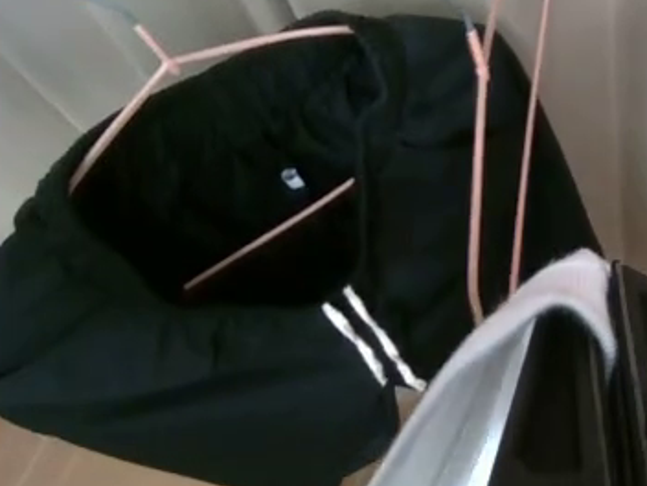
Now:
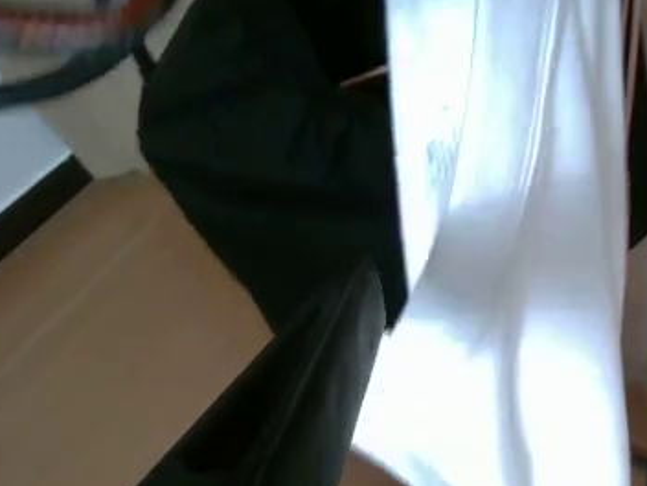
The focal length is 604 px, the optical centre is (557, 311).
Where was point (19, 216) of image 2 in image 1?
out of view
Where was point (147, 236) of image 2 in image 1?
hidden
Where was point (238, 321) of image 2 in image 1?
hidden
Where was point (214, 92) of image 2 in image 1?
[52, 335]
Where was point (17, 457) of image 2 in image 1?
out of view
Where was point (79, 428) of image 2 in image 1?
out of view
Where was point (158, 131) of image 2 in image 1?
out of view
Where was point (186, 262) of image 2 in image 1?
hidden
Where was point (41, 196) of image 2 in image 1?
out of view
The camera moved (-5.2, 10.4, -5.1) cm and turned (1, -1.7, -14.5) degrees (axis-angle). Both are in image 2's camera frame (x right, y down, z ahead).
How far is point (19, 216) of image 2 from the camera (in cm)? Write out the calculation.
Match in image 1: out of view, so can't triangulate
Depth by eye ≈ 152.3 cm
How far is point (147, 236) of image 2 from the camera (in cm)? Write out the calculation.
Match in image 1: hidden, so can't triangulate
Depth by eye ≈ 161.2 cm
